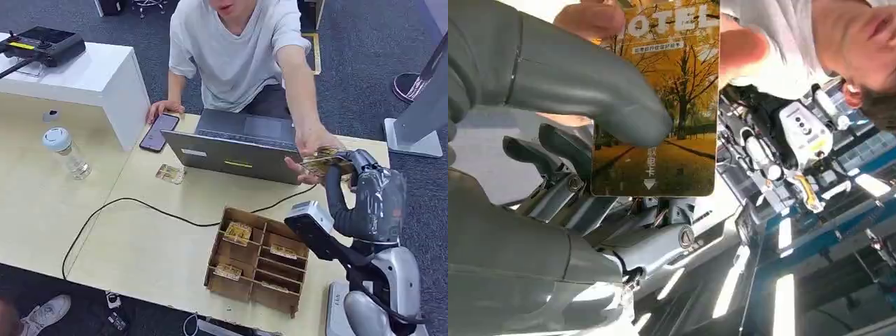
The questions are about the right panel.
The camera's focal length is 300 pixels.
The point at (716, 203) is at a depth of 672 centimetres.
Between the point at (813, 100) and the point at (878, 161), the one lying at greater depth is the point at (878, 161).
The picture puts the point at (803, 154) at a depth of 181 centimetres.
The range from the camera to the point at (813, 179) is 191 centimetres.
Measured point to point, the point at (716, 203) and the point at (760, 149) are 493 centimetres apart.
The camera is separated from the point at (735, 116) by 212 centimetres.
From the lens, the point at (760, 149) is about 190 centimetres away.
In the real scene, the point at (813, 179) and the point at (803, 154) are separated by 20 centimetres, point to point.
